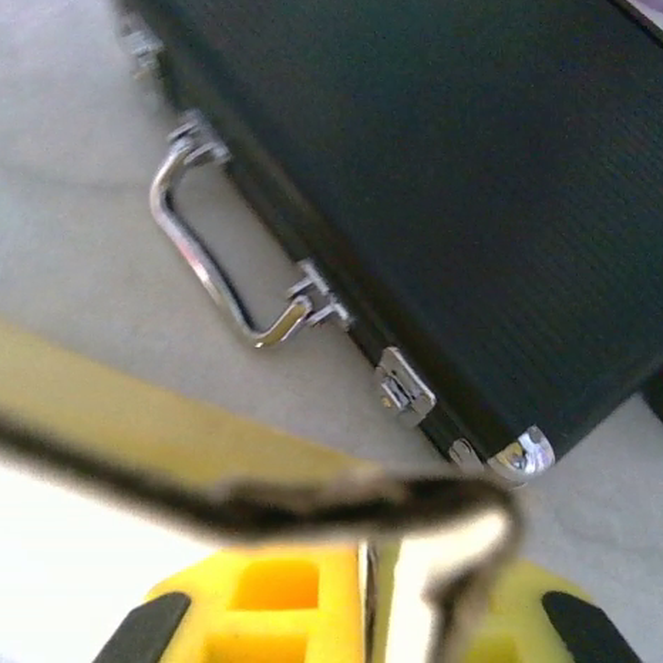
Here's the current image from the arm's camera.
After the wrist spins the camera 180 degrees about its viewing axis, where does the black case at x=535, y=199 appear, left or right?
Answer:
left
Would the black case at x=535, y=199 be on the left or right hand side of a person facing the camera head-on?
Answer:
left
